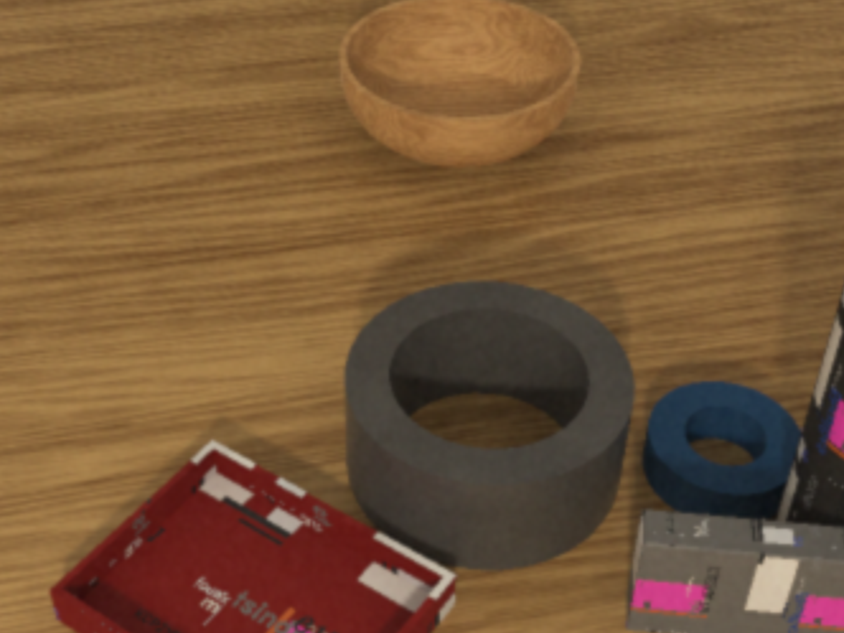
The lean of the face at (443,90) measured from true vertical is 90°.
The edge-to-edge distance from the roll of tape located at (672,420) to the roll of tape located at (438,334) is 0.4 inches.
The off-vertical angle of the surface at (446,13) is 5°.
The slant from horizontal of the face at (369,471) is 90°.
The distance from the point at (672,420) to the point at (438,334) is 3.9 inches.
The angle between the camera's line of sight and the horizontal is 42°.
